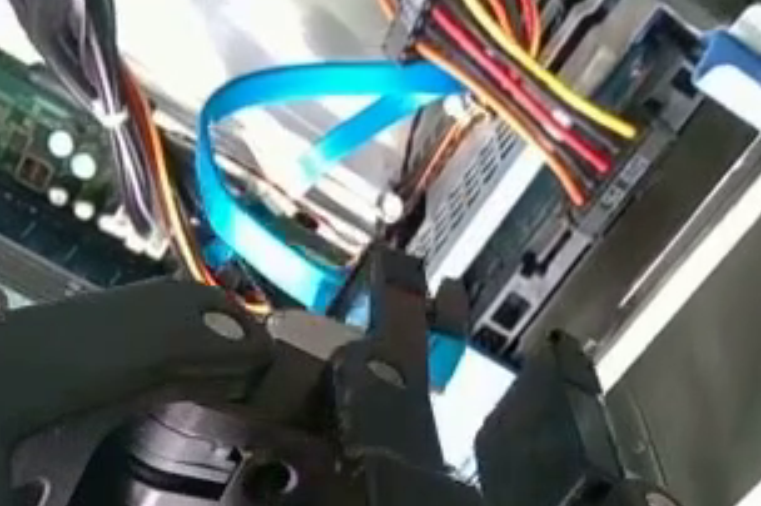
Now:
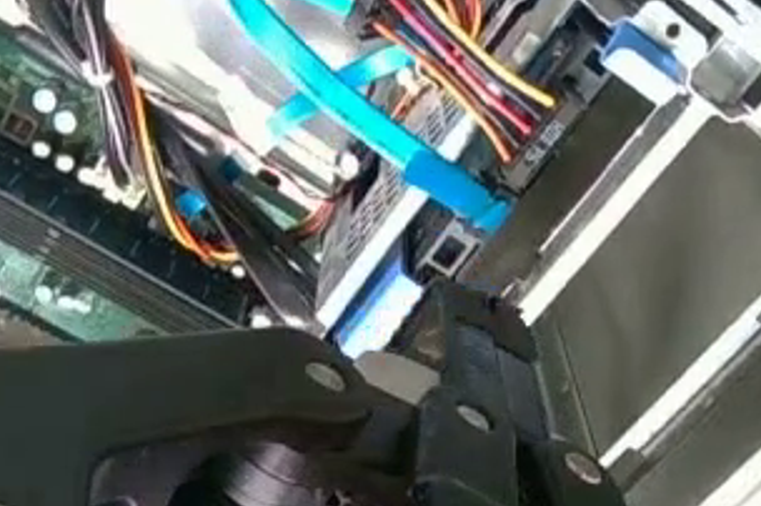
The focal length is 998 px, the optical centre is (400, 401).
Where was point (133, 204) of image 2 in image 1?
[158, 254]
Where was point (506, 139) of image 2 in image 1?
[577, 176]
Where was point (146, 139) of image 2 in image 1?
[166, 181]
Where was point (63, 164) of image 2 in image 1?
[83, 211]
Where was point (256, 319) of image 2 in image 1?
hidden
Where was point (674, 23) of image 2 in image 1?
out of view
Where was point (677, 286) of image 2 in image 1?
out of view
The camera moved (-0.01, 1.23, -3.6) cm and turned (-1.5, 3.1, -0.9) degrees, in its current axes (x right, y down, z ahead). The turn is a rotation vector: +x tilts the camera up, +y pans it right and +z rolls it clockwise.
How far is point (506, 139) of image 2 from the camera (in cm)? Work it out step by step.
Match in image 1: (577, 176)
Lens distortion: small
Corrected for the turn = (577, 176) rotated by (1.5, -3.1, 0.9) degrees = (526, 153)
Disparity in x = 526 - 506 = 20 px
Pixels from centre = 526 - 400 = 126 px
Depth = (focal length * move right - pixels from centre * move ahead) / disparity = (998 * (-0.01) - 126 * (-3.6)) / 20 = (-9.98 - (-453.6)) / 20 = 443.62 / 20 = 22.2 cm
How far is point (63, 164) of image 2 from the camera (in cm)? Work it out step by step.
Match in image 1: (83, 211)
Lens distortion: small
Corrected for the turn = (83, 211) rotated by (1.5, -3.1, 0.9) degrees = (24, 174)
Disparity in x = 24 - 63 = -39 px
Pixels from centre = 24 - 400 = -376 px
Depth = (focal length * move right - pixels from centre * move ahead) / disparity = (998 * (-0.01) - (-376) * (-3.6)) / (-39) = (-9.98 - 1353.6) / (-39) = -1363.58 / (-39) = 35.0 cm
